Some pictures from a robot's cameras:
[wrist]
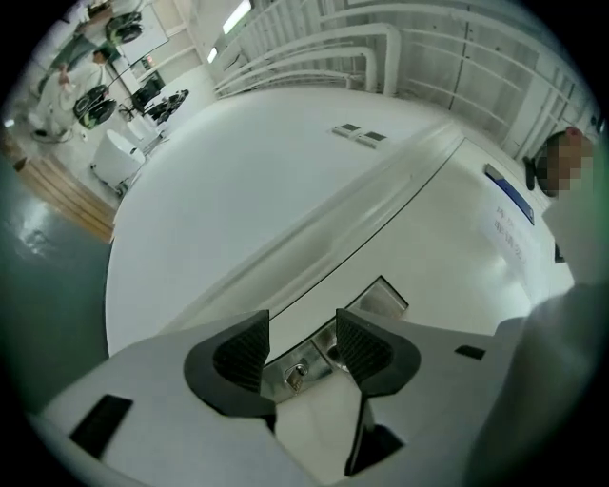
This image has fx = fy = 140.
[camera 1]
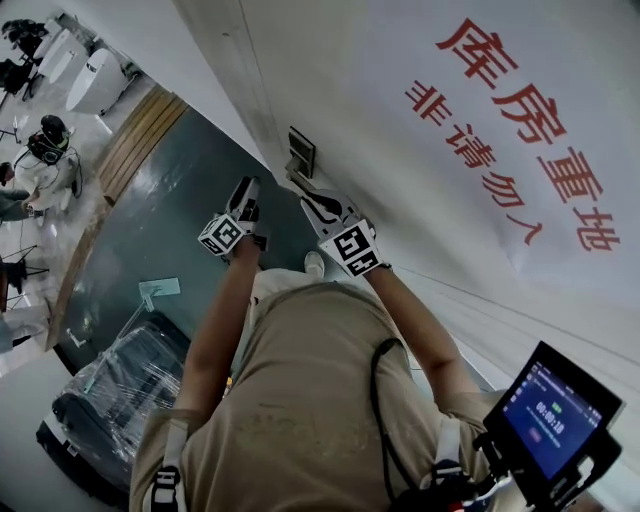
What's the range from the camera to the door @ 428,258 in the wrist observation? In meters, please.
0.219 m.
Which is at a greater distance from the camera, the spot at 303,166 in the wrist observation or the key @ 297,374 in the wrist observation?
The spot at 303,166 in the wrist observation.
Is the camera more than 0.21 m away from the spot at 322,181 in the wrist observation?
Yep.
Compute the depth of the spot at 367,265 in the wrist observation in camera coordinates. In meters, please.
0.238 m.
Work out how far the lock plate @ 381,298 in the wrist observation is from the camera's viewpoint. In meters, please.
0.204 m.
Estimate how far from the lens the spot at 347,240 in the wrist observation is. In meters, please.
0.257 m.
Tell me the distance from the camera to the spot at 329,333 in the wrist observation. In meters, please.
0.195 m.
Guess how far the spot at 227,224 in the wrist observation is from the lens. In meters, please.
0.334 m.
